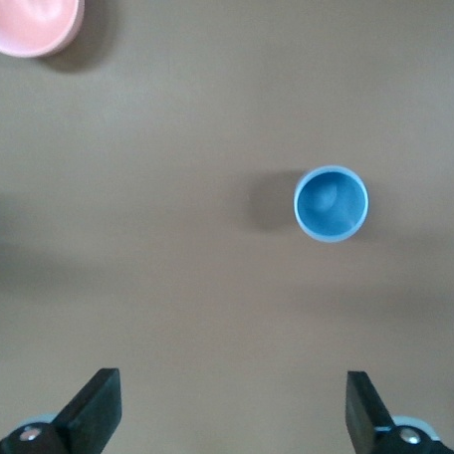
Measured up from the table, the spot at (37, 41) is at 2.7 cm.
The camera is 51.0 cm above the table.
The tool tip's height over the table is 36.7 cm.
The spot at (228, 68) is 0.0 cm above the table.
